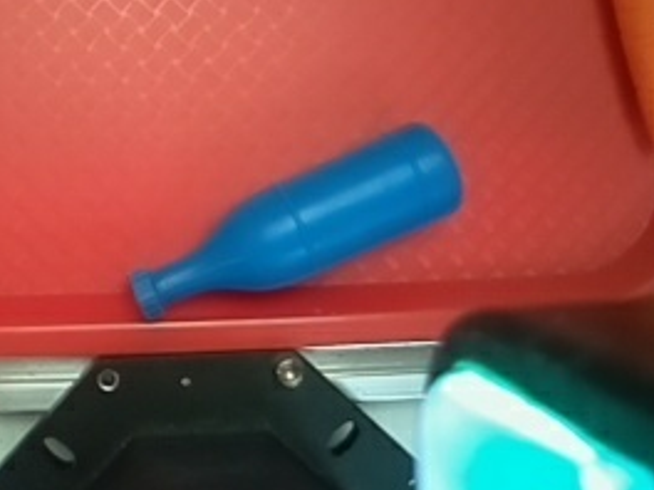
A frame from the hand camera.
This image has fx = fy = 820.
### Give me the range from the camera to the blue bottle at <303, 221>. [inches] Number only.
10.1

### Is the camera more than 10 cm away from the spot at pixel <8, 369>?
Yes

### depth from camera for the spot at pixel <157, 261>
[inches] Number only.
10.9

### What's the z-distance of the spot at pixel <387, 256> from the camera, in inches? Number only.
11.5

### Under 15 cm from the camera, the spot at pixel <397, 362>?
No

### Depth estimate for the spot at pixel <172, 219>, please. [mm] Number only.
276

